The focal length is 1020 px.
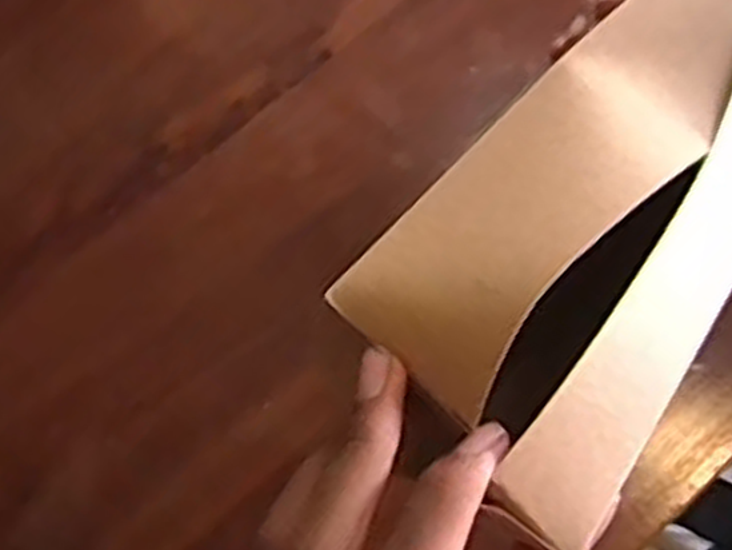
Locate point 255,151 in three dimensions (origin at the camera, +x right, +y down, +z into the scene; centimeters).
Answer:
(-5.1, -5.6, 46.6)

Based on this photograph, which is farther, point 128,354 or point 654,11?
point 128,354

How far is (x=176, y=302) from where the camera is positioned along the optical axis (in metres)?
0.453

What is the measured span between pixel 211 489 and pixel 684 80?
26.7 centimetres

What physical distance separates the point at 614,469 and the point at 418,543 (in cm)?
5.4

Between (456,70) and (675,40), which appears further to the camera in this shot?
(456,70)

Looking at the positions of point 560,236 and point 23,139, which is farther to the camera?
point 23,139

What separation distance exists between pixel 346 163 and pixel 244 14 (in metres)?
0.086

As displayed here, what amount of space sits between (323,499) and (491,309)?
0.061 m

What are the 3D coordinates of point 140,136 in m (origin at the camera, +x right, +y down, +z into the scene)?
(-0.104, -0.063, 0.467)

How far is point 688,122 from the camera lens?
27.1 centimetres

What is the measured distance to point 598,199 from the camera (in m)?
0.253

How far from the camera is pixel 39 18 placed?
1.584 ft

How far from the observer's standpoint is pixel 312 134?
0.469 metres

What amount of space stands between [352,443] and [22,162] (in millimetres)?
283

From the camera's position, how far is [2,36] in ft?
1.580

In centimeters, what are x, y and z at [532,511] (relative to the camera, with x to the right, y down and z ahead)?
(4.0, 5.6, 24.4)

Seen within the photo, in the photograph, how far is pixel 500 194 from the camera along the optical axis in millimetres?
260

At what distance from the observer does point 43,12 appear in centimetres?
48.4

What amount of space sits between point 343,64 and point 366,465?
0.273 meters

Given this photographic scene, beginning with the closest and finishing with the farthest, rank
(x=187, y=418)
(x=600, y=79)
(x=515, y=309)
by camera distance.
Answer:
(x=515, y=309) < (x=600, y=79) < (x=187, y=418)

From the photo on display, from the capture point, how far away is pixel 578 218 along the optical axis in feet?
0.822

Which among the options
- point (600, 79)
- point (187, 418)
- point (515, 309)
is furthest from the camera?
point (187, 418)
